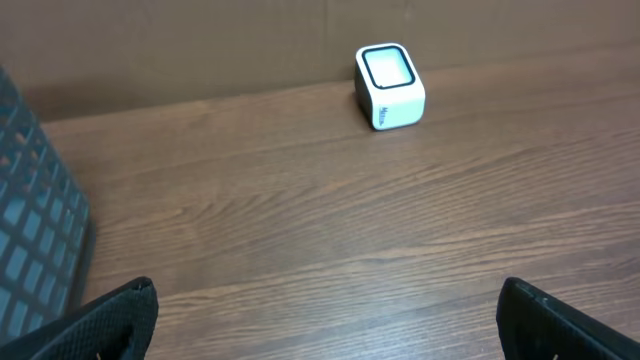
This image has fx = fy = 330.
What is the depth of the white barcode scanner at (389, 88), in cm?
54.2
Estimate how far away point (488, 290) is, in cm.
35.3
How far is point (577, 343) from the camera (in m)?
0.062
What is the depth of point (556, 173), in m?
0.464
